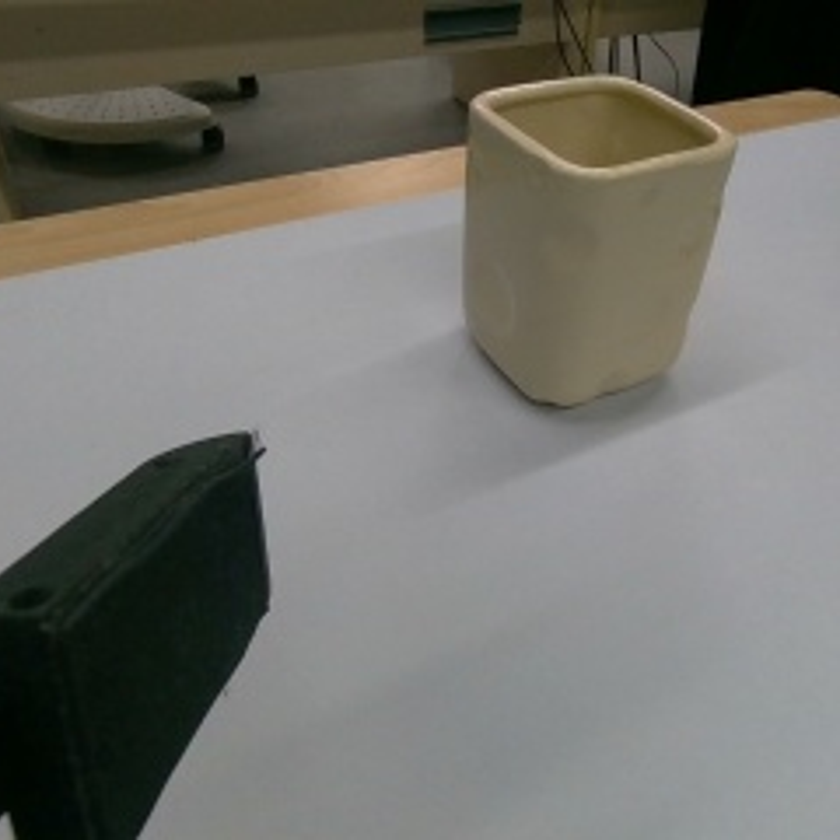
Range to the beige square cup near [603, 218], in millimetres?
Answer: 256 millimetres
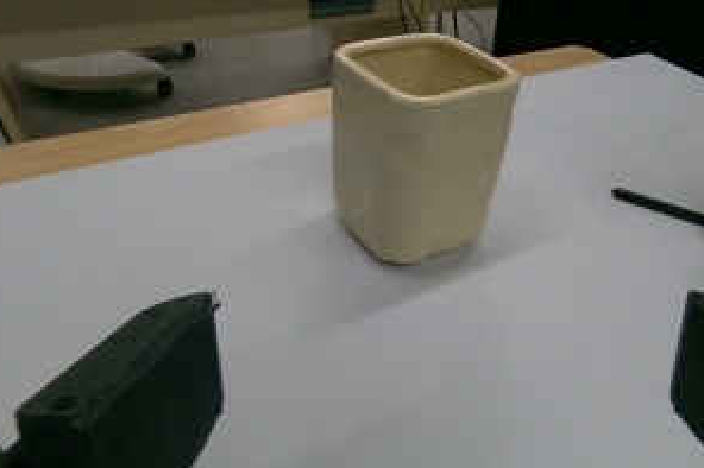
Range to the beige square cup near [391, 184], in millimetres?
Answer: 271 millimetres
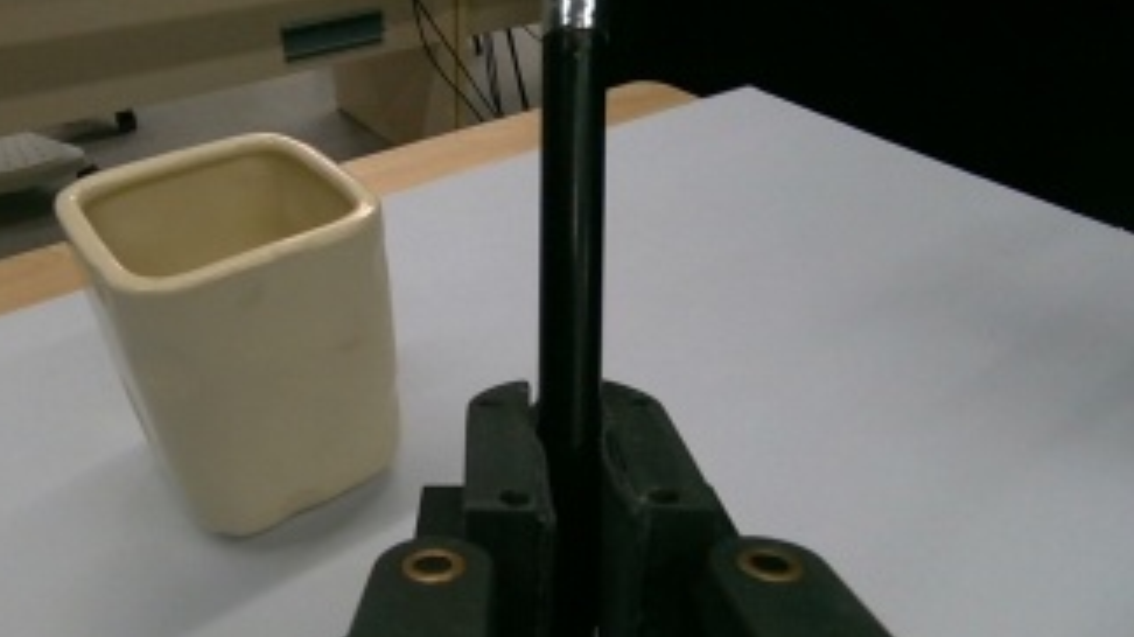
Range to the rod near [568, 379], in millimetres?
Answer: 87 millimetres
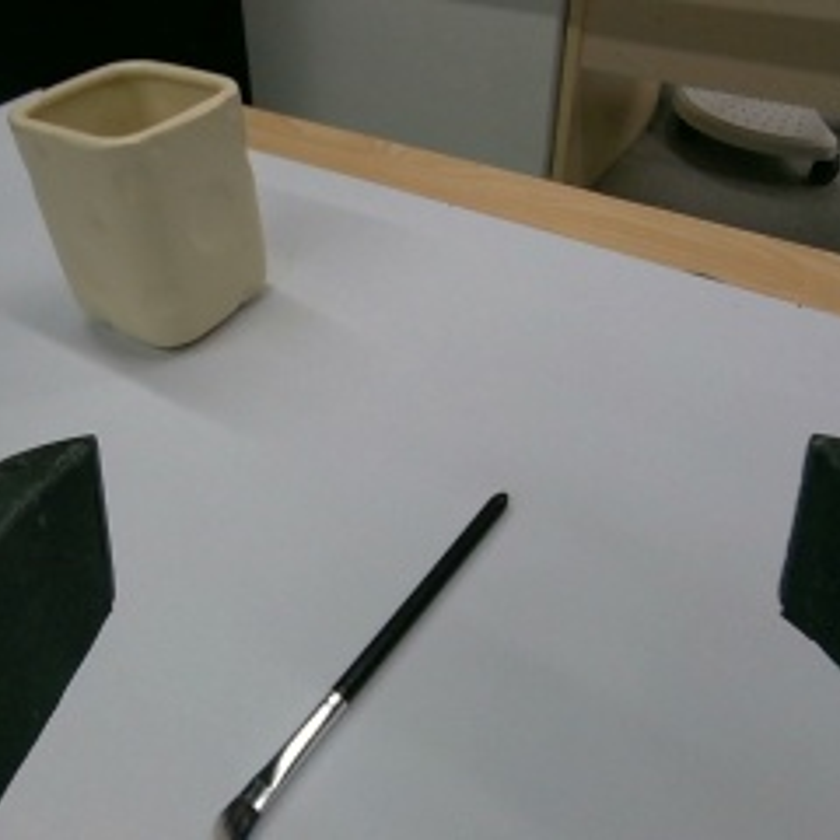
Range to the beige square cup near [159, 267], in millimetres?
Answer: 332 millimetres
